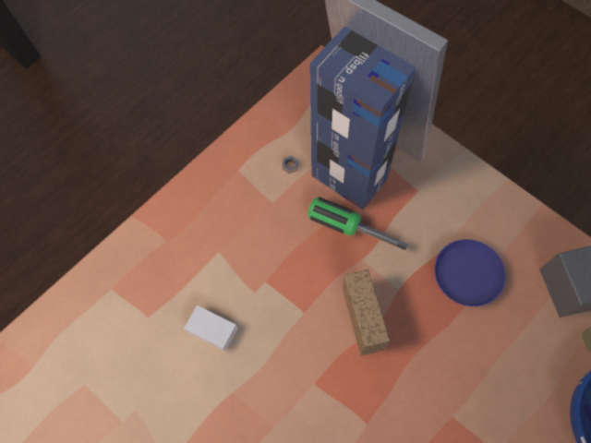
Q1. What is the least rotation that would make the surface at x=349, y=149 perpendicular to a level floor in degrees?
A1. 0 degrees

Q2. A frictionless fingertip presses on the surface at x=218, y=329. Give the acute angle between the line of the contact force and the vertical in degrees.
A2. 0 degrees

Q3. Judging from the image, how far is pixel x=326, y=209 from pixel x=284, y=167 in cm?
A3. 7.3 cm

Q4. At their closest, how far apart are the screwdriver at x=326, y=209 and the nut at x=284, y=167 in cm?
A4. 4.4 cm

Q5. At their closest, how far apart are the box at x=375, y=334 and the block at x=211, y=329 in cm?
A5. 10.7 cm

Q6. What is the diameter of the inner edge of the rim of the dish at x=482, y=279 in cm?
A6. 6.6 cm

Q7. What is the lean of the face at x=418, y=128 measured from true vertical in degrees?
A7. 12 degrees

